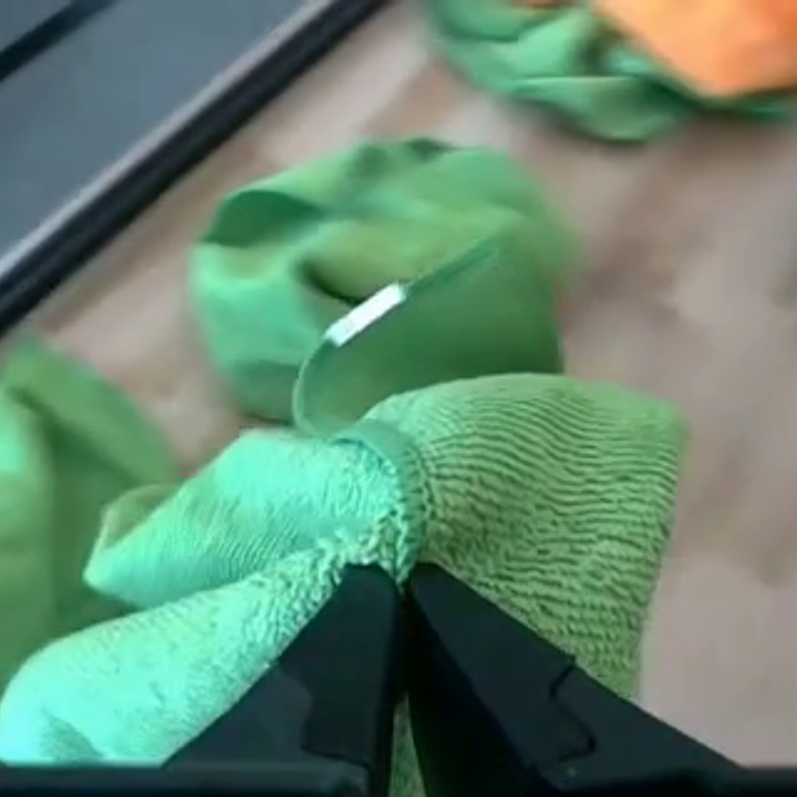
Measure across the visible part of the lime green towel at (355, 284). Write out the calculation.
Physical span ~ 21.1 cm
Opposite edges: (201, 325), (567, 229)
Span in pixels = sqrt((567 - 201)**2 + (325 - 229)**2) = 378 px
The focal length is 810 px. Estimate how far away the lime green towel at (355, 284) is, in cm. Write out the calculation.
Depth = focal length * physical span / span in pixels = 810 * 21.1 / 378 = 45.2 cm
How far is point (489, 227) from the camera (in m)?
0.43
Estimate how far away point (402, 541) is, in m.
0.11
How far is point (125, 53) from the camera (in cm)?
170.0
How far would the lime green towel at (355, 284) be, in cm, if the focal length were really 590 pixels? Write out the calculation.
Depth = focal length * physical span / span in pixels = 590 * 21.1 / 378 = 32.9 cm
